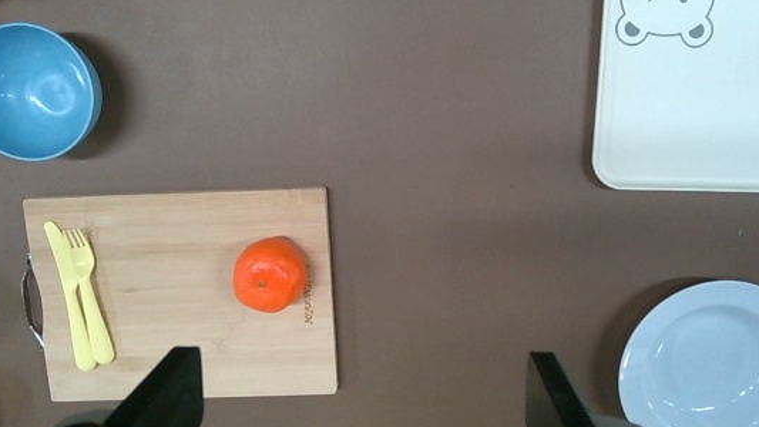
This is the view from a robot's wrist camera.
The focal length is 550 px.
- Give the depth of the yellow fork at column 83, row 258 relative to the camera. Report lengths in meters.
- Around 0.599 m.
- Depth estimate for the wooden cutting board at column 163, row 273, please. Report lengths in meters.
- Estimated at 0.607 m.
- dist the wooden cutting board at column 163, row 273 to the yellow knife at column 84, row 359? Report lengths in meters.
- Roughly 0.133 m in a straight line.
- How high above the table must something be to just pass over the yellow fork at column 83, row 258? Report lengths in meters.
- Its top is 0.020 m up.
